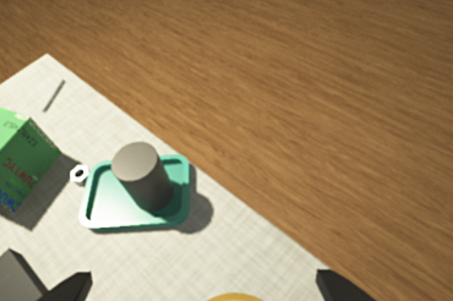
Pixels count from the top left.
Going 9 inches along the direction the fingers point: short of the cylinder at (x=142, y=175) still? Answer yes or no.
no
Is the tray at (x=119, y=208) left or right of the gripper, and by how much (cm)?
left 8.8 centimetres
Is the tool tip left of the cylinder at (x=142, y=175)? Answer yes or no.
no
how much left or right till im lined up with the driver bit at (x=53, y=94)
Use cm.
left 21.0 centimetres
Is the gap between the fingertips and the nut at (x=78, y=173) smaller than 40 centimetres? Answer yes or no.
yes
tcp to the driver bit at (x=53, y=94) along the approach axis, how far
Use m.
approximately 0.339 metres
